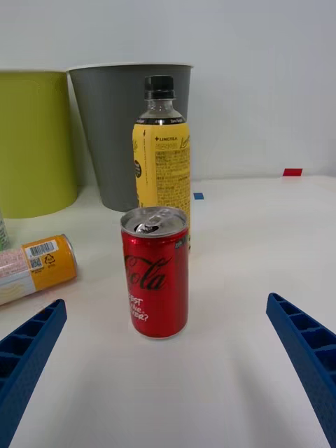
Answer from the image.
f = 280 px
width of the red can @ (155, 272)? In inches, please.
1.9 in
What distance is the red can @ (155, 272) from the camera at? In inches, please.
7.9 in
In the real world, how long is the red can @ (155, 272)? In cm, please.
11.0 cm
